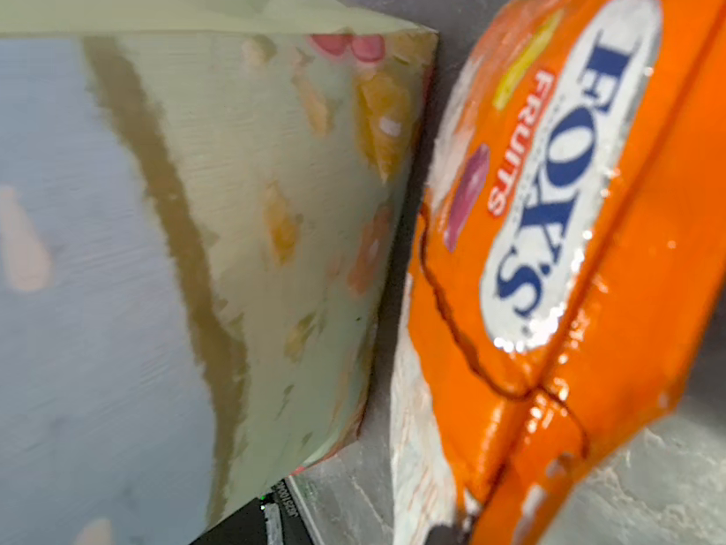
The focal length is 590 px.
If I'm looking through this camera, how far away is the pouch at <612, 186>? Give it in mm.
About 67 mm from the camera.
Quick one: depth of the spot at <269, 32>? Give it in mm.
Maybe 187 mm.
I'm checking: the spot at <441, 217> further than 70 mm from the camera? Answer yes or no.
Yes.
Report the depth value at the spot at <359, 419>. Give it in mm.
Close to 317 mm.
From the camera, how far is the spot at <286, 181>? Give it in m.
The depth is 0.183 m.
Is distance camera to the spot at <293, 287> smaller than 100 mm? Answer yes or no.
No.
